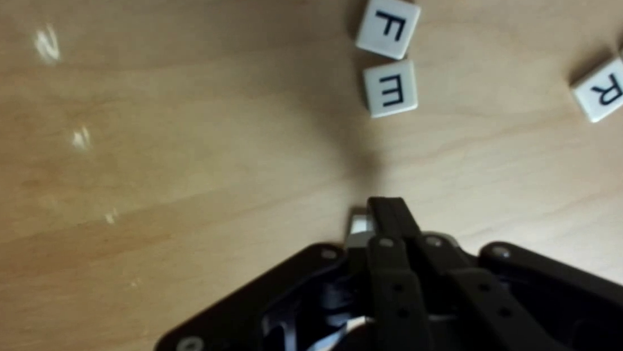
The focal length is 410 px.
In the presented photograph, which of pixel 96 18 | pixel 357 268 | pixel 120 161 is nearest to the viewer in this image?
pixel 357 268

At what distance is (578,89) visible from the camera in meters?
0.159

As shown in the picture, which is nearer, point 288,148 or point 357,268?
point 357,268

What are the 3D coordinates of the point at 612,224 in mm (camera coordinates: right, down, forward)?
(140, 23, 192)

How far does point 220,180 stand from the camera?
173 millimetres

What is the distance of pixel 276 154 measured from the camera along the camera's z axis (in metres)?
0.169

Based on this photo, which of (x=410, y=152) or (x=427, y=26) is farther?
(x=410, y=152)

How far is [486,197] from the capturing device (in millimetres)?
183

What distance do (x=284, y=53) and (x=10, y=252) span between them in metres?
0.150

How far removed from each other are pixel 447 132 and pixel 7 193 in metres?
0.183

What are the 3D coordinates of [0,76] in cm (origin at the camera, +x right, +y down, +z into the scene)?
(-11.3, -3.6, 15.1)

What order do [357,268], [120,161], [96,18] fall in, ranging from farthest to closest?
1. [120,161]
2. [96,18]
3. [357,268]

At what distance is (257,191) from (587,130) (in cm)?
14.0

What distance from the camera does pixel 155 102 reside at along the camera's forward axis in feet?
0.517

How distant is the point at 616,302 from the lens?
0.097 metres

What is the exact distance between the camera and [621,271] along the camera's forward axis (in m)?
0.204

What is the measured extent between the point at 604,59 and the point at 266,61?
0.425ft

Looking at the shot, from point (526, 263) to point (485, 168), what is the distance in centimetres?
6.9

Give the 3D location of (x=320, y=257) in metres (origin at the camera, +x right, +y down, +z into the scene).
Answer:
(0.002, 0.023, 0.117)

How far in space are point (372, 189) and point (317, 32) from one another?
0.228ft

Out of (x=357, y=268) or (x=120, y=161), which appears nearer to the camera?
(x=357, y=268)

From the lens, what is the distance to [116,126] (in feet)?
0.529

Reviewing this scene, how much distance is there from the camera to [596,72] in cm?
15.6
